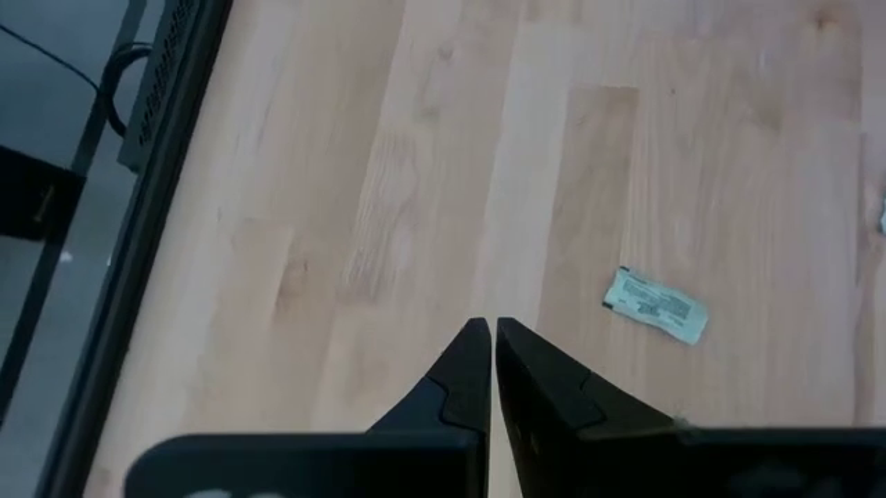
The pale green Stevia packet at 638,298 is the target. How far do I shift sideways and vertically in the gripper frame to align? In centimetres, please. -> In the gripper's own frame, pointing the fingers straight at the pale green Stevia packet at 638,298 calls for a shift of 11.2 cm to the right and 6.9 cm down.
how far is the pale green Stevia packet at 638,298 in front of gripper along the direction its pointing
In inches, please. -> I'd say 6.4 in.
